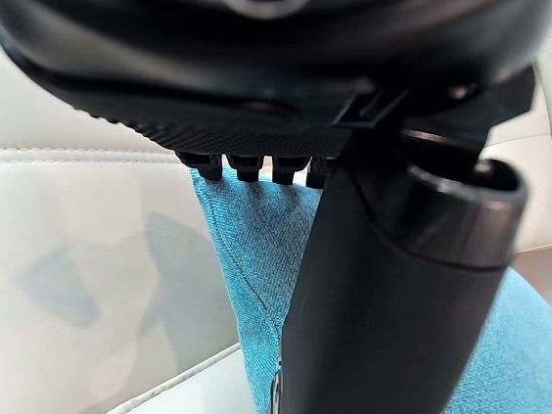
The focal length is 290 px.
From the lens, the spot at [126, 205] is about 0.23 m away.
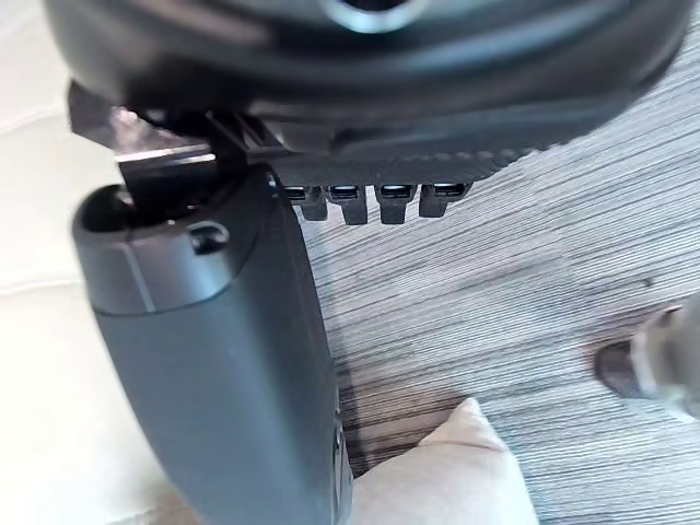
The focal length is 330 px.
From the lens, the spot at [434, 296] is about 0.52 m away.
